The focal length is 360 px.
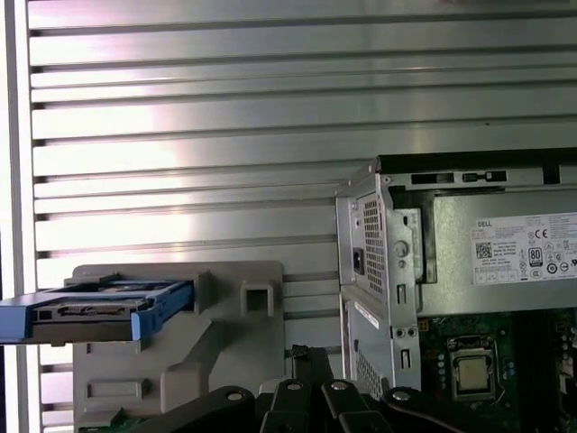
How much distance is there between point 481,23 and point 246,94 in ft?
0.904

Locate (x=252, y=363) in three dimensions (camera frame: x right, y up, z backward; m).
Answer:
(-0.038, -0.149, -0.371)

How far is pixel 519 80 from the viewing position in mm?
395

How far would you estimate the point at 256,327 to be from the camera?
372 mm

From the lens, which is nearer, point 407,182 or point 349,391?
point 349,391

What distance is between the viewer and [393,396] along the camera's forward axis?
0.345ft

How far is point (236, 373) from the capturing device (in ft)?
1.214

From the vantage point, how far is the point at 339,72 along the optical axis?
39.0 cm

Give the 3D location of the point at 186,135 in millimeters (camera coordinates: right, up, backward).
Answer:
(-110, 92, -383)

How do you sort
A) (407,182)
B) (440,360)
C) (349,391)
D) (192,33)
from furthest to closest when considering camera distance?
(192,33) → (440,360) → (407,182) → (349,391)

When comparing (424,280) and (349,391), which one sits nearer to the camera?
(349,391)

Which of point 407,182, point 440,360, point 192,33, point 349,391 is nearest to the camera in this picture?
point 349,391

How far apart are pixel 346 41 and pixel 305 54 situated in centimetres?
4.9

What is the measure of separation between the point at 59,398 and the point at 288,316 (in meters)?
0.255

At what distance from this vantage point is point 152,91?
15.09 inches

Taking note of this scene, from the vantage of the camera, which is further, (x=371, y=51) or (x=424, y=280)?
(x=371, y=51)

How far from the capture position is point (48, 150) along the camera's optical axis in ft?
1.242

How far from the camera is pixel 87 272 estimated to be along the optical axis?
37.1cm

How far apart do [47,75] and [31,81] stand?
0.018 metres

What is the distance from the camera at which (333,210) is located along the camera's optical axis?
0.385m

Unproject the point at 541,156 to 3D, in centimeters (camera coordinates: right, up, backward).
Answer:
(15.6, 4.0, -21.8)

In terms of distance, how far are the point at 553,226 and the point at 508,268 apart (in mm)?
40

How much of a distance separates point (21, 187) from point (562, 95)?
0.603 meters
